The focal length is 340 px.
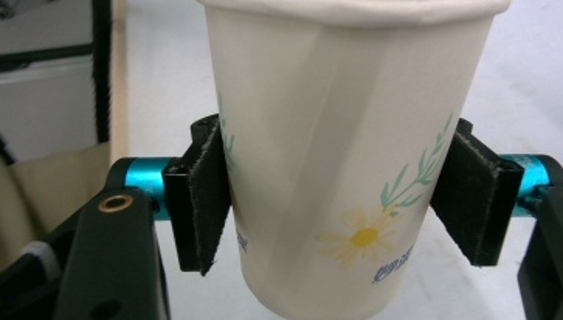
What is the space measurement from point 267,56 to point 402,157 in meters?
0.03

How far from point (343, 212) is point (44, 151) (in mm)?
1173

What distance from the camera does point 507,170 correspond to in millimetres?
65

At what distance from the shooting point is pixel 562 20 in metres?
0.31

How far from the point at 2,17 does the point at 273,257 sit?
1838 mm

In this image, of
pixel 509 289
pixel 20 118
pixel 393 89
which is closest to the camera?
pixel 393 89

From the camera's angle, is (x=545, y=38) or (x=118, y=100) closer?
(x=118, y=100)

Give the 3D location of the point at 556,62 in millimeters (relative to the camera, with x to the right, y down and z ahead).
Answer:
(236, -83, 273)

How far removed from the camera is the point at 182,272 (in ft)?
0.60

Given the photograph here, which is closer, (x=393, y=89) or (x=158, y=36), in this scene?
(x=393, y=89)

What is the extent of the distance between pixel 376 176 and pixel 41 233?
0.33m

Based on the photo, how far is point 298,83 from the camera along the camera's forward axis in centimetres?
5.7

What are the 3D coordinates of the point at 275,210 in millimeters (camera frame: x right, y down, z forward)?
(-1, 11, 72)

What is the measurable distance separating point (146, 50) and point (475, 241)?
0.30m

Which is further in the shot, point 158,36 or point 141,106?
point 158,36

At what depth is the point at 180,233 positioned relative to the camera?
3.03 inches

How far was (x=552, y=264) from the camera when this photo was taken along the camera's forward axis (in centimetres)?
6.2

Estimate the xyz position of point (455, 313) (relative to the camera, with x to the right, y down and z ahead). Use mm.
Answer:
(86, 75, 162)

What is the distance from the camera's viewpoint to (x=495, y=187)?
0.07 metres

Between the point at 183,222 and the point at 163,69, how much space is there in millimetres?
242

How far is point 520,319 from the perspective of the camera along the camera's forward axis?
158 millimetres

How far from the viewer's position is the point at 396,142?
6.2 centimetres

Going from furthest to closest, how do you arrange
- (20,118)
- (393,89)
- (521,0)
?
1. (20,118)
2. (521,0)
3. (393,89)
